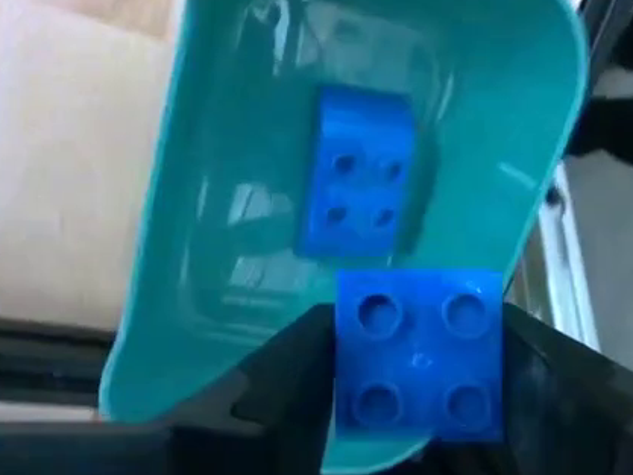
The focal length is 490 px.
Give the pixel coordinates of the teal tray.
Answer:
(521, 147)

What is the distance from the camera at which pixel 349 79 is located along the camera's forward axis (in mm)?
171

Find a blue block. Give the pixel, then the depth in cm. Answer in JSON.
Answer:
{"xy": [419, 357], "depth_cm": 8.8}

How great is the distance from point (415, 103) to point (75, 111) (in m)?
0.11

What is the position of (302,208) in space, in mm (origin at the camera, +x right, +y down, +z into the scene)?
(-4, -10, 181)

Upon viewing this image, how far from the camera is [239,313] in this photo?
0.20 m

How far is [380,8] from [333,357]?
0.12 m

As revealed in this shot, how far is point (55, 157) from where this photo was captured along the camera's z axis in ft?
0.56

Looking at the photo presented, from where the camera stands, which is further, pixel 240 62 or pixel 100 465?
pixel 240 62

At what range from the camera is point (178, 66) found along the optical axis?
0.13 m

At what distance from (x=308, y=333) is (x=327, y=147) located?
0.09 m

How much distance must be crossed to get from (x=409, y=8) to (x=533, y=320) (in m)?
0.11

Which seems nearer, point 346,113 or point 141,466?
point 141,466

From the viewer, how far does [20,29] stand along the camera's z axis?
0.518 feet

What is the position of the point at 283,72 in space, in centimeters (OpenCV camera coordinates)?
(-1.1, -5.5, 16.7)

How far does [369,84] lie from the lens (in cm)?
17.2

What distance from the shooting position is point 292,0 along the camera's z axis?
15.9cm

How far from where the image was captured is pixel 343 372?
89mm

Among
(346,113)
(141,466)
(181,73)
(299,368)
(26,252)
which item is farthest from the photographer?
(26,252)
